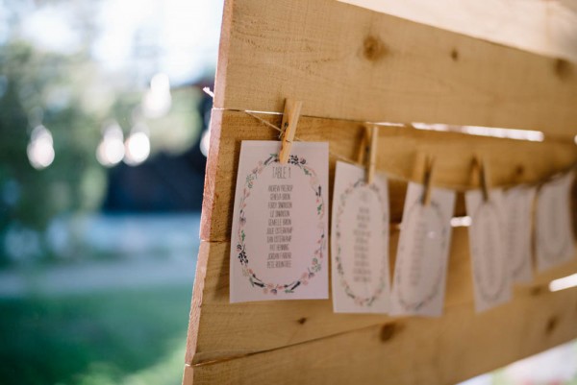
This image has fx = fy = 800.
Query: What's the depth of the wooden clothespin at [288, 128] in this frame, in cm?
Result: About 82.8 cm.
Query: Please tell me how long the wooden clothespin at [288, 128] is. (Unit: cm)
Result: It's about 6.7 cm long.
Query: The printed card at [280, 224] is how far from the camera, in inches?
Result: I'd say 33.1 in.
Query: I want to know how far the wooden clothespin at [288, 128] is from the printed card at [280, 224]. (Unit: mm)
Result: 101 mm
